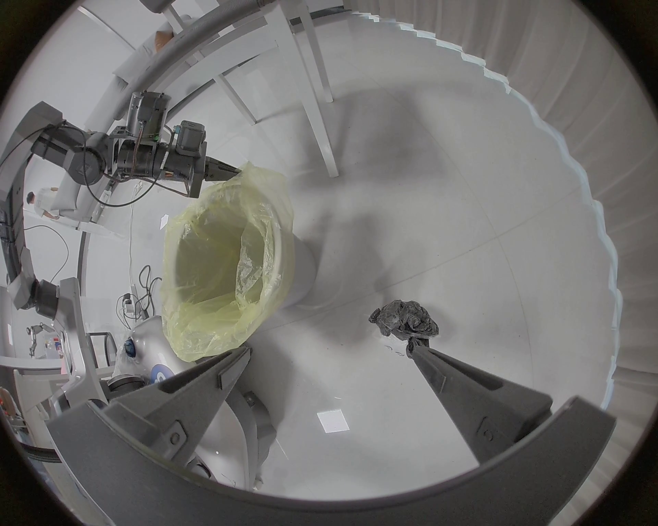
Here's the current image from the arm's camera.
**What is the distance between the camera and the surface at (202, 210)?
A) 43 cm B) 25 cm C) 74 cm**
B) 25 cm

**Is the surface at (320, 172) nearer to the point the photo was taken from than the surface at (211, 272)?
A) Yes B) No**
B) No

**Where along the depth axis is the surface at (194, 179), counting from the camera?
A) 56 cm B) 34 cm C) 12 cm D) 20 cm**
D) 20 cm

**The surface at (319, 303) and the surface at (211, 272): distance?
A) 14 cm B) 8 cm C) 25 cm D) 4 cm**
C) 25 cm

